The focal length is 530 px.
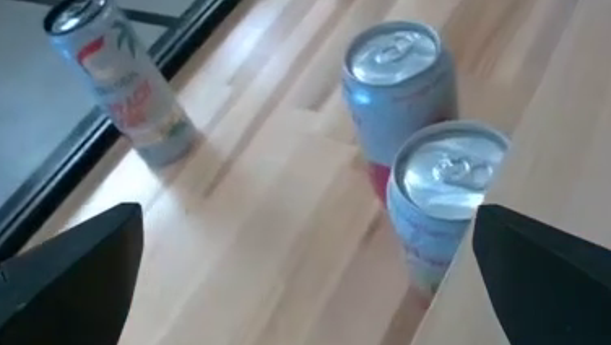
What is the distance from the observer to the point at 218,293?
374 mm

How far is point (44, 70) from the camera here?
2471 mm

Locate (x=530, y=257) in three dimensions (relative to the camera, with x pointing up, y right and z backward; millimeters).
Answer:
(-14, 37, -92)

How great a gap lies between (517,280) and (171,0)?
2672mm

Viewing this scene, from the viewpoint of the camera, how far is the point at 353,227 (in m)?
0.378

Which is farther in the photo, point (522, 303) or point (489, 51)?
point (489, 51)

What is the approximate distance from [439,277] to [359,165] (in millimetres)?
164

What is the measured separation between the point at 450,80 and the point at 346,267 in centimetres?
14.2

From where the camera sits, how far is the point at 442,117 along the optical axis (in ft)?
0.988

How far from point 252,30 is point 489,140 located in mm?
373

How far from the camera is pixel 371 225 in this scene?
37.5 cm

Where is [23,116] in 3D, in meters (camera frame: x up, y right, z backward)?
(0.253, -1.278, -2.279)

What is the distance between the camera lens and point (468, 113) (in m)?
0.411

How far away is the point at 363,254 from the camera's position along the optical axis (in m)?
0.363

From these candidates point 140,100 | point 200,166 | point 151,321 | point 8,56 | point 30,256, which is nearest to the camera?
point 30,256

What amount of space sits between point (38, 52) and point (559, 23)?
8.957 ft

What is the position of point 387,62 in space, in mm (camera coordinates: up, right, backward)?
(61, 45, -292)

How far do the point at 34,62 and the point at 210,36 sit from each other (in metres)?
2.383

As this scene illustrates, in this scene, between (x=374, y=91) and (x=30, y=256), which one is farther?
(x=374, y=91)

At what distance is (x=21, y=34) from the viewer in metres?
2.787

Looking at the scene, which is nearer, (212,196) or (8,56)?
(212,196)

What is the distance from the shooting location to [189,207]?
0.431m

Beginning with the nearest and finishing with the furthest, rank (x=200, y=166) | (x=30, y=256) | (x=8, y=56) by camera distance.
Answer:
(x=30, y=256) < (x=200, y=166) < (x=8, y=56)
